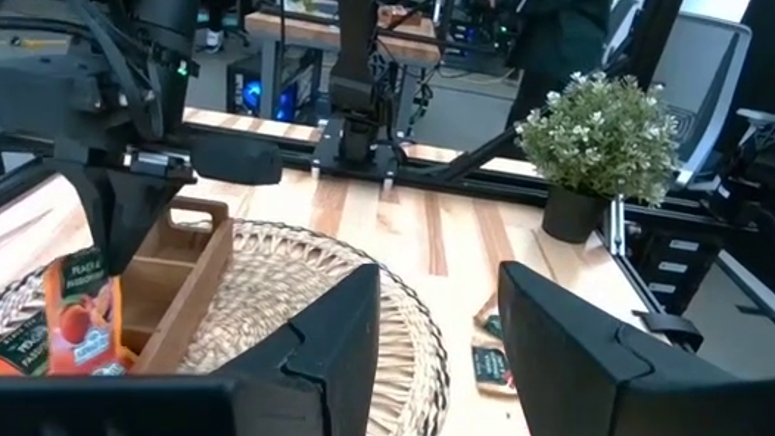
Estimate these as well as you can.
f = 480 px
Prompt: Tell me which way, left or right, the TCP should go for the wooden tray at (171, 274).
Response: Left

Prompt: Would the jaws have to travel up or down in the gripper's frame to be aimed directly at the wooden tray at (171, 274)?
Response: Down

